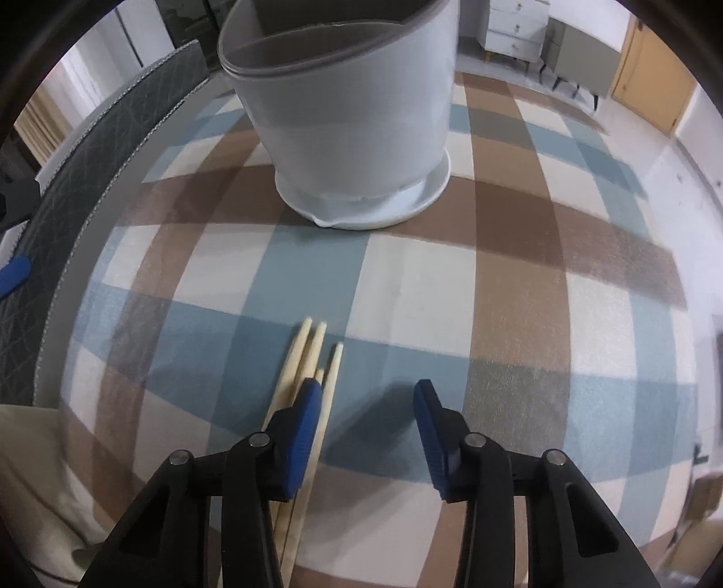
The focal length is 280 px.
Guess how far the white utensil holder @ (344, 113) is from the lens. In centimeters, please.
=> 8.3
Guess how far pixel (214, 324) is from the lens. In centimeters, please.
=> 14.5
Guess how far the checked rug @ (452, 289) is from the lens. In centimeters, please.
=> 14.2
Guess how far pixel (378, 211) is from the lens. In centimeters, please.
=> 14.4
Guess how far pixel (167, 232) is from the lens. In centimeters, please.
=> 17.9
